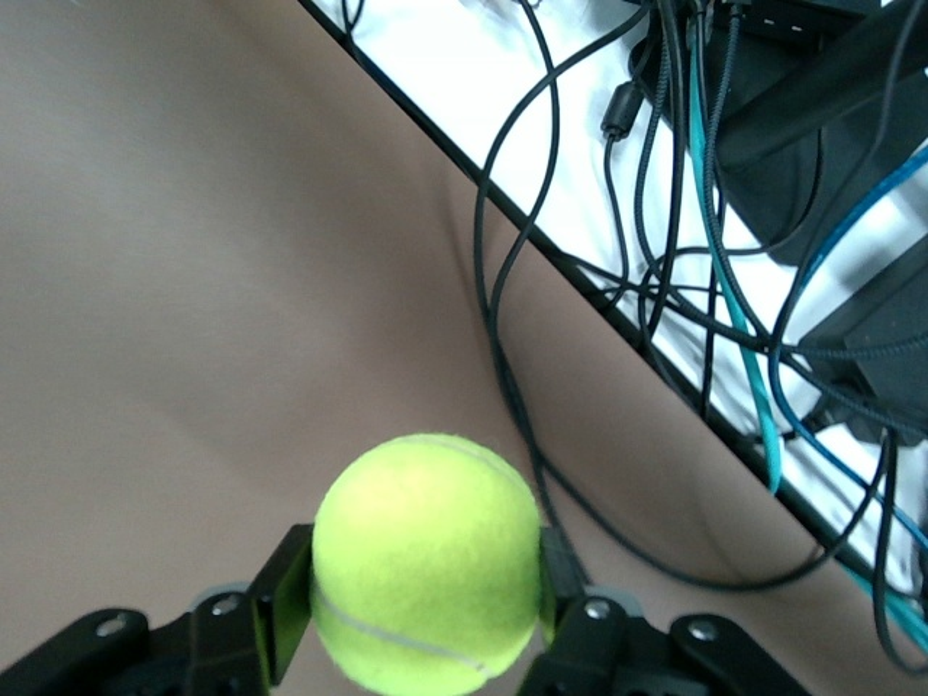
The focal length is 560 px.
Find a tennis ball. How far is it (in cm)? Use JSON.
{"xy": [427, 593], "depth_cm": 12.6}
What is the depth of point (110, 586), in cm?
25.8
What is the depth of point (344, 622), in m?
0.13
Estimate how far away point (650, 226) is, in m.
0.34
